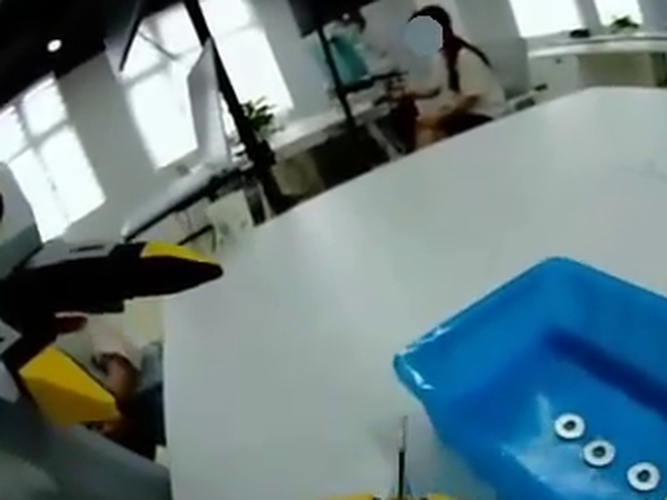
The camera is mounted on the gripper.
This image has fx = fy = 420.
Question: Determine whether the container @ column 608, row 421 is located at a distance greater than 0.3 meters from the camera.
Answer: No

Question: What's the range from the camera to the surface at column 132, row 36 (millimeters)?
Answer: 778 millimeters

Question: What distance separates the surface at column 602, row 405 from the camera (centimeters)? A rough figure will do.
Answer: 17 centimeters

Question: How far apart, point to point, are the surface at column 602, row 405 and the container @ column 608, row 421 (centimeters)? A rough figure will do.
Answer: 1 centimeter

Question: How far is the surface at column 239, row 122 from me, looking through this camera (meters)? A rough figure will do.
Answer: 0.88 meters

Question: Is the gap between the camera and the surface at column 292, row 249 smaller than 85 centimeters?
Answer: Yes

